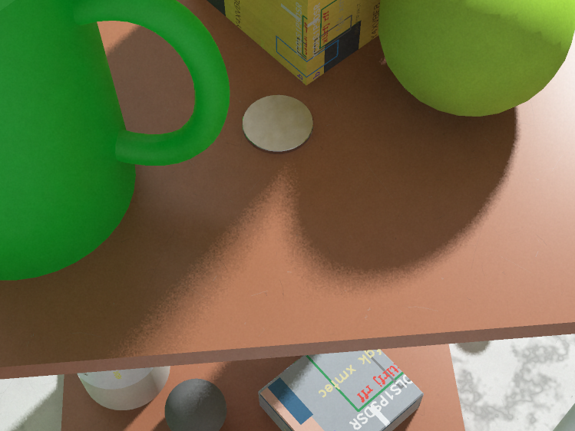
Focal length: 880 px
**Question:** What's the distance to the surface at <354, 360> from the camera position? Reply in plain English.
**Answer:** The surface at <354, 360> appears at a camera distance of 57.3 cm.

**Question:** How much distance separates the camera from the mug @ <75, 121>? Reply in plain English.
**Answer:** The mug @ <75, 121> is at a depth of 24.2 cm.

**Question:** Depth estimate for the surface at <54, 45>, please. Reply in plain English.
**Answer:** The distance from the camera to the surface at <54, 45> is 21.8 cm.

